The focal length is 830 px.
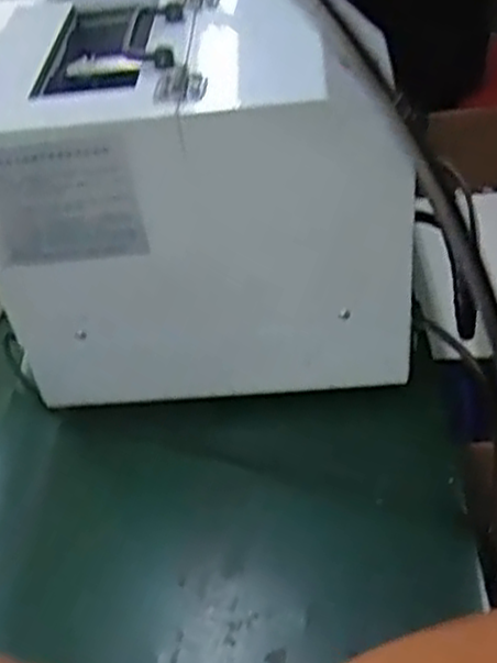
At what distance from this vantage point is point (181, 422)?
743 millimetres

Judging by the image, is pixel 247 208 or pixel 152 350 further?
pixel 152 350

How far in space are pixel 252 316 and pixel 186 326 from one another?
2.26 inches

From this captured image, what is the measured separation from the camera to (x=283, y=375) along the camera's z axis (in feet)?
2.418

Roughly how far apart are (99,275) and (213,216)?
0.109 meters

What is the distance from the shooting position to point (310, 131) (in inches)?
23.23

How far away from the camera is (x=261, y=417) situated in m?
0.745

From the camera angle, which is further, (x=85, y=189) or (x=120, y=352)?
(x=120, y=352)

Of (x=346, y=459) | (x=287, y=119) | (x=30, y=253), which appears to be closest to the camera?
(x=287, y=119)

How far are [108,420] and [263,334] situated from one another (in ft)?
0.556

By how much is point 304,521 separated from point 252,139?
32.2cm

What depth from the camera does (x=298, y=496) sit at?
0.708 metres

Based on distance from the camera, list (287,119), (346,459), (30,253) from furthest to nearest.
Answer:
(346,459) > (30,253) > (287,119)

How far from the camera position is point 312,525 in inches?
27.83

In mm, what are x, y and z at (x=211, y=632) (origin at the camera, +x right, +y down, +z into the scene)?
(-27, 219, 588)

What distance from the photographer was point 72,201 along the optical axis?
644 millimetres

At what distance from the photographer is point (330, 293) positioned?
0.689 meters

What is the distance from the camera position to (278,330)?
71.0 cm

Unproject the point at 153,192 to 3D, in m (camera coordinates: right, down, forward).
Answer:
(-0.071, -0.103, 0.634)

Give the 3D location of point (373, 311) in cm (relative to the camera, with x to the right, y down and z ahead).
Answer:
(10.5, -1.6, 70.1)

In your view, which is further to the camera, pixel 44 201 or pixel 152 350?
pixel 152 350

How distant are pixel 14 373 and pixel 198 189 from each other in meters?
0.323

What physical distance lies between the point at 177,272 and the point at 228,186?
88mm
